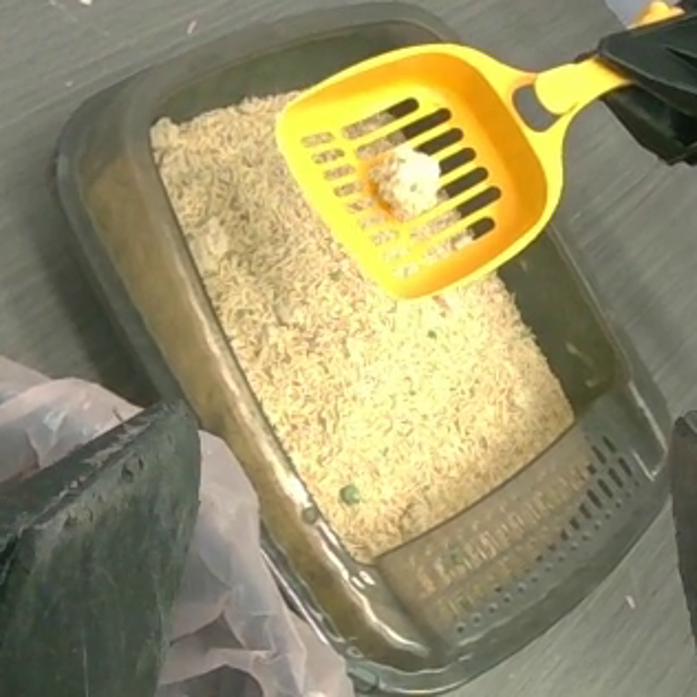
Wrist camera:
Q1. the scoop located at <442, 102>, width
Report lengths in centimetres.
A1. roughly 10.0 centimeters

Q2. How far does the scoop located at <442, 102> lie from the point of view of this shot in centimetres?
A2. roughly 43.1 centimeters

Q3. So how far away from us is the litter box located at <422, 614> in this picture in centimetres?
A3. roughly 44.9 centimeters

